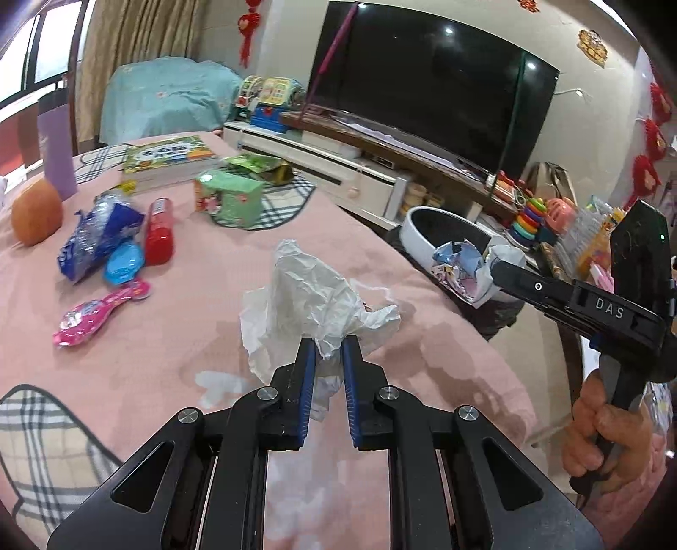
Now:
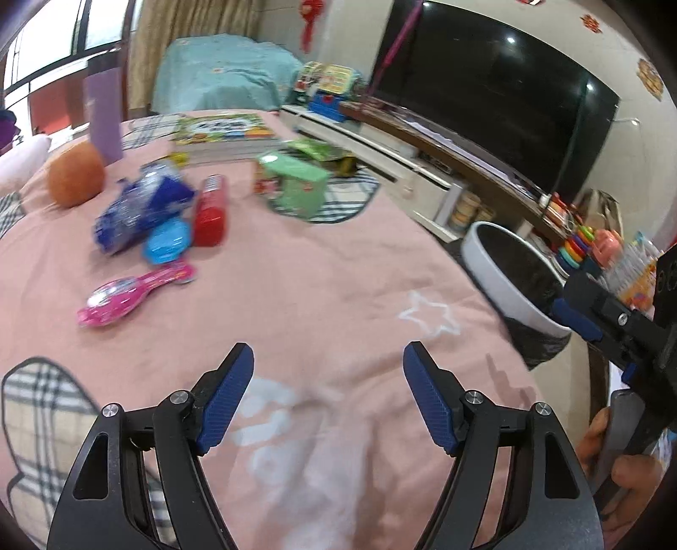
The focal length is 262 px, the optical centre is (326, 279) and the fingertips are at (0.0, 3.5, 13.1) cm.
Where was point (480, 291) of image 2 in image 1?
[420, 270]
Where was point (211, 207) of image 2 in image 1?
[159, 228]
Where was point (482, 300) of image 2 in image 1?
[423, 278]
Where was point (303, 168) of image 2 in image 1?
[239, 182]
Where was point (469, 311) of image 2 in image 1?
[411, 290]
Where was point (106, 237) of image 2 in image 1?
[69, 266]
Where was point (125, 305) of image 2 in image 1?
[93, 325]
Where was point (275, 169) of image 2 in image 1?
[212, 186]
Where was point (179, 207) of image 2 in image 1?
[131, 231]
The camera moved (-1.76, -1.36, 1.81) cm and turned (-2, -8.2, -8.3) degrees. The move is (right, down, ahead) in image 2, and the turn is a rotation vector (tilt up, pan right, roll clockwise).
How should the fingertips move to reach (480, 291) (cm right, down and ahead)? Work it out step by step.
In image 1: (420, 270)
Lens distortion: too large to triangulate
Depth ≈ 24.5 cm
Right of the camera ≈ 16.5 cm
Down from the camera ≈ 1.3 cm
From the fingertips = (right, down, depth) − fingertips = (16.5, 1.3, 24.5) − (0.0, 3.5, 13.1) = (16.5, -2.2, 11.4) cm
Would the fingertips close on that exact spot? no
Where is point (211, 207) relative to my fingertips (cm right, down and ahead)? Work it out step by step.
In image 1: (159, 228)
Lens distortion: too large to triangulate
Depth ≈ 21.4 cm
Right of the camera ≈ -10.3 cm
Down from the camera ≈ -6.5 cm
From the fingertips = (right, down, depth) − fingertips = (-10.3, -6.5, 21.4) − (0.0, 3.5, 13.1) = (-10.3, -10.0, 8.3) cm
Would the fingertips close on that exact spot? no
